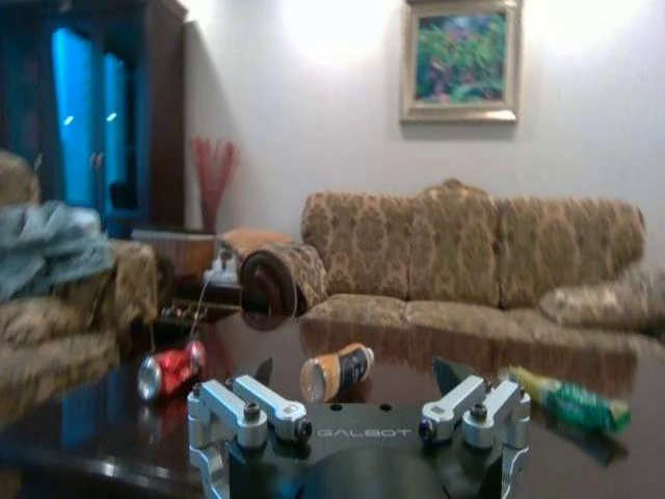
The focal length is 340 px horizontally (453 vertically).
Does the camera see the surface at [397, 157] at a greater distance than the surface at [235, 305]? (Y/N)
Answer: Y.
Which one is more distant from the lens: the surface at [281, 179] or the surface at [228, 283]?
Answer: The surface at [281, 179].
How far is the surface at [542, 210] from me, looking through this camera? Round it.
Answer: 2.0 m.
